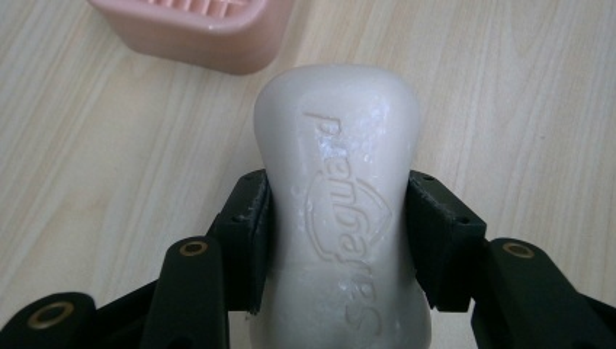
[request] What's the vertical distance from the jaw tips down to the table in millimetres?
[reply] 35 mm
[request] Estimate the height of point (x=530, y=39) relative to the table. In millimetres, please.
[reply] 0 mm
